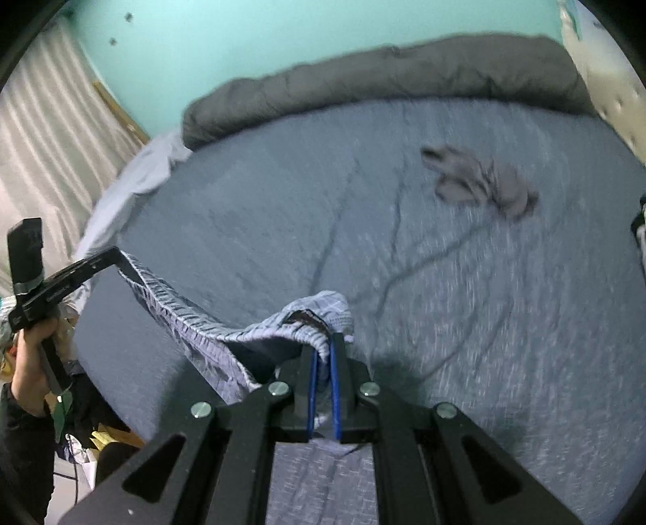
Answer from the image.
Find the distance between the point at (x=158, y=254) and the camera. I need it in meters.
0.624
Give me the range from the camera to the point at (x=304, y=74). I need it in meters.
0.744
How much distance separates the camera from the point at (x=122, y=326) (meters)?
0.519
Checking: how far is the point at (x=385, y=120) from my camera right now (meters)?
0.632
